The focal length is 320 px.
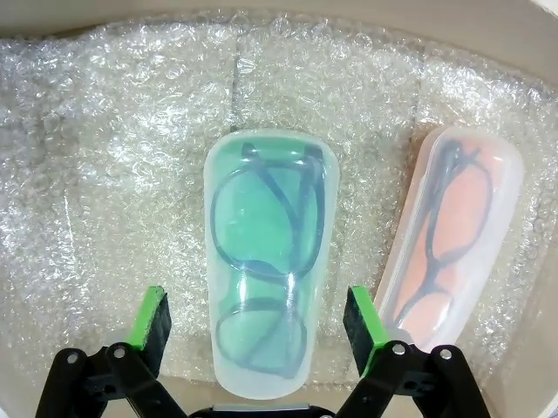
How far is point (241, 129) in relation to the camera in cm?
14.8

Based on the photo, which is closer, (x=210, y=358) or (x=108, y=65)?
(x=108, y=65)

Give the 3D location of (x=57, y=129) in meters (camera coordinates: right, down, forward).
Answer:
(-0.125, -0.049, 0.142)

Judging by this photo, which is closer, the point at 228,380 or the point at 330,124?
the point at 330,124

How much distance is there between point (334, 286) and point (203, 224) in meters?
0.084

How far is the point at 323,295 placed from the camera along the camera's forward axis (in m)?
0.185

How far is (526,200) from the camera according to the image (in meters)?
0.160

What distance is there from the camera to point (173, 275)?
0.180 metres

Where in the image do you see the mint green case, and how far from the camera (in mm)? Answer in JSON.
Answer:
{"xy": [266, 260], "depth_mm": 148}

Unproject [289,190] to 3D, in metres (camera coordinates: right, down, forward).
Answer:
(0.005, -0.011, 0.138)

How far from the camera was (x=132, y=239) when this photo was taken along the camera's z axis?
0.170 metres

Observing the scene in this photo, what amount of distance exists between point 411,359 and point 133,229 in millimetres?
154

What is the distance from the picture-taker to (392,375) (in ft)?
0.277

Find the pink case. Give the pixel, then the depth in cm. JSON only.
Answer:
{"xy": [452, 235], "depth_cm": 15.2}

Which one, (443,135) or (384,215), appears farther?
(384,215)

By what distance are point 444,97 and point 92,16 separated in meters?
0.174

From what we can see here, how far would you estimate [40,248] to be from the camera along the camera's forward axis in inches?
6.27

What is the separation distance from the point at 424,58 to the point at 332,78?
0.156ft

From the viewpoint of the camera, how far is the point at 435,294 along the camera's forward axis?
16.5 cm
